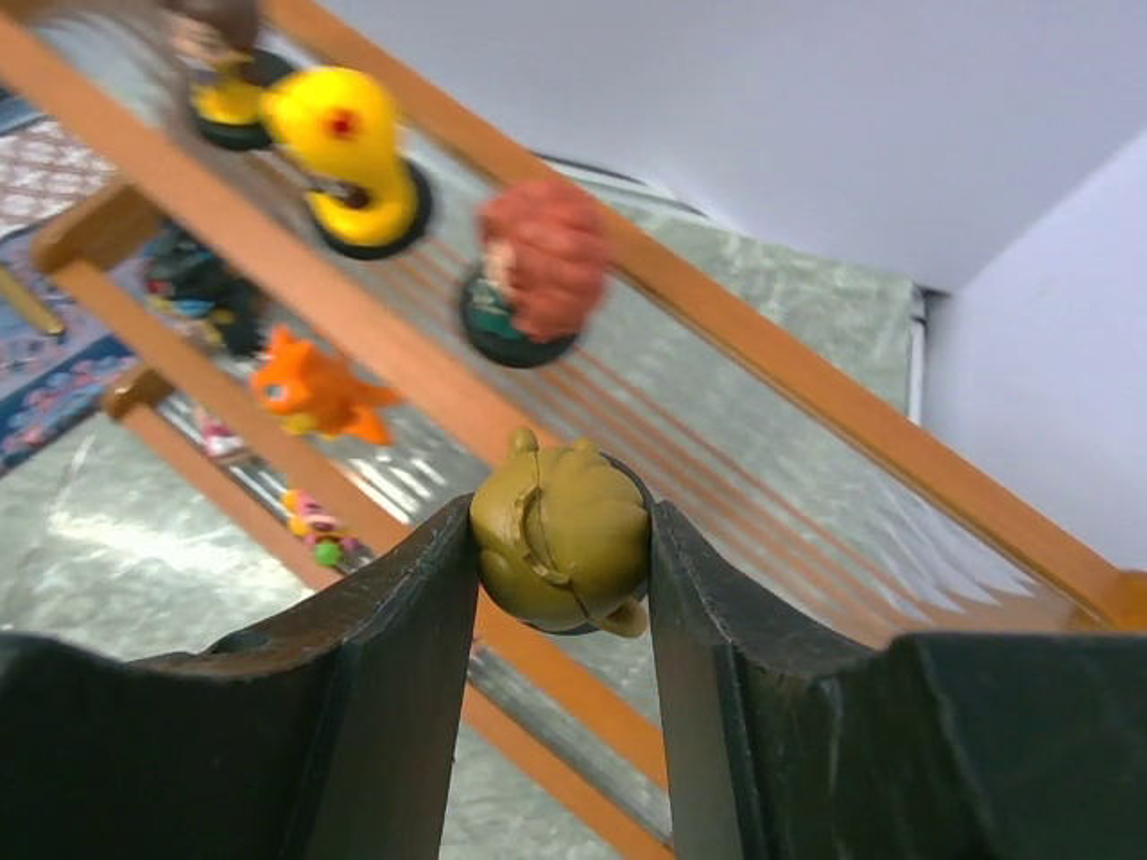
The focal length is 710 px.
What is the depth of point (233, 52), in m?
0.227
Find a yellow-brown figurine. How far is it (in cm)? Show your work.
Pixel: (560, 520)
Opposite edges: (555, 631), (563, 445)
Apparent span = √((563 − 555)² + (631 − 445)²) = 186 px
Physical span ≈ 3.3 cm
Distance = focal length × physical span / apparent span = 710 × 3.3 / 186 = 12.6 cm
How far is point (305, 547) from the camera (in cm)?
46.9
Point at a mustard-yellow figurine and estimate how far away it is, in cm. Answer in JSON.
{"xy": [328, 115], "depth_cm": 19.5}
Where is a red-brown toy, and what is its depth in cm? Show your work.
Pixel: (531, 296)
Opposite edges: (483, 262), (604, 287)
Apparent span = √((604 − 483)² + (287 − 262)²) = 124 px
Physical span ≈ 3.7 cm
Distance = focal length × physical span / apparent span = 710 × 3.7 / 124 = 21.2 cm
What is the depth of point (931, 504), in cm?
24.2
